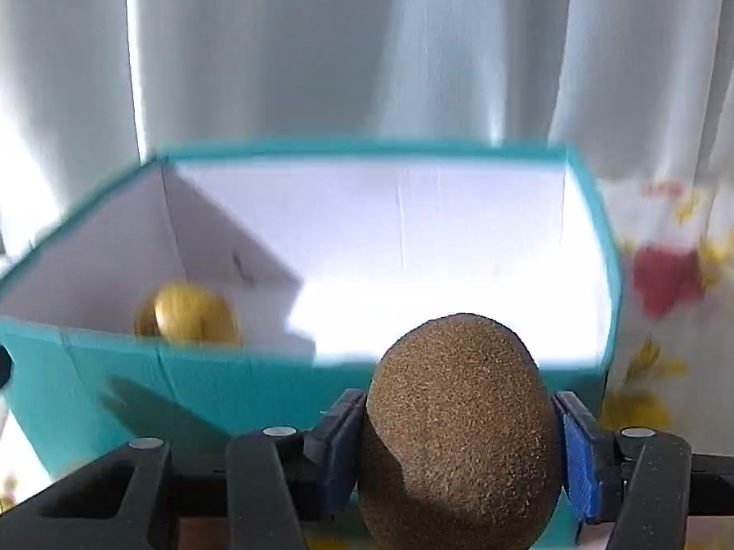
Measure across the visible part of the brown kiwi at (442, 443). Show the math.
True size ≈ 3.8 cm
Edge pixels: (361, 443), (560, 443)
Size in the image = 560 - 361 = 199 px
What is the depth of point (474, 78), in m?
0.46
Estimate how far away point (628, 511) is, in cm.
7.0
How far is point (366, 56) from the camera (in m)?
0.45
